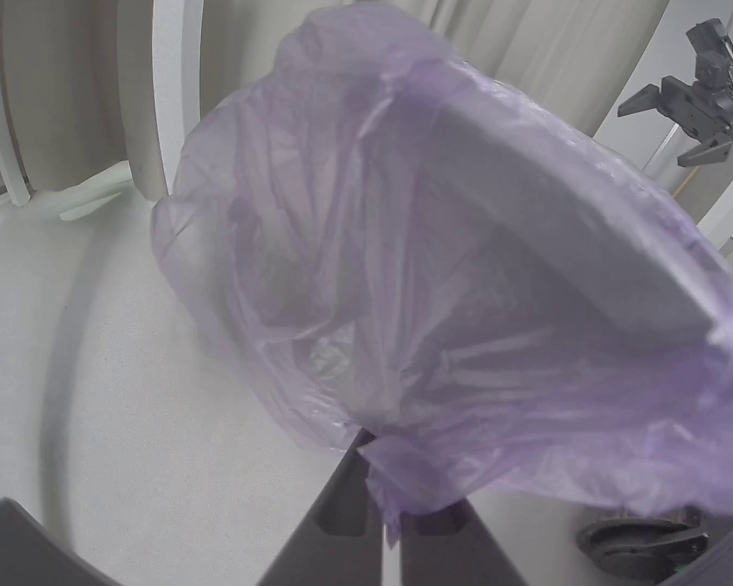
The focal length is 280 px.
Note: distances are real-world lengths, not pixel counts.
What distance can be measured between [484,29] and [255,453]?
0.888m

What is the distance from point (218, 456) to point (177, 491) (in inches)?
1.69

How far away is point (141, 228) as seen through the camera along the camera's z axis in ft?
0.958

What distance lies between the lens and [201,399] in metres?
0.207

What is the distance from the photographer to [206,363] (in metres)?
0.227

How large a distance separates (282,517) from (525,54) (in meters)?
1.060

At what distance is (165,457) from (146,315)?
0.134m

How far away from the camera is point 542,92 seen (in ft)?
2.466

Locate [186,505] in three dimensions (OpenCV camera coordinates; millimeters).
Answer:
(-133, 156, 156)

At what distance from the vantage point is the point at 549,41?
0.565 metres

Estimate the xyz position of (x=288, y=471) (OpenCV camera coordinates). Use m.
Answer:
(-0.062, 0.138, 0.193)

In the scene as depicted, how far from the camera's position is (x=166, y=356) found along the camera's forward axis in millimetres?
218

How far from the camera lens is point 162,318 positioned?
238mm

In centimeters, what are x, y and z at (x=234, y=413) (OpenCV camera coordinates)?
(-10.8, 9.9, 20.9)

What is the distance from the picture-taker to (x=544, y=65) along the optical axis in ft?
2.108

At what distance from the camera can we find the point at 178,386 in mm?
207
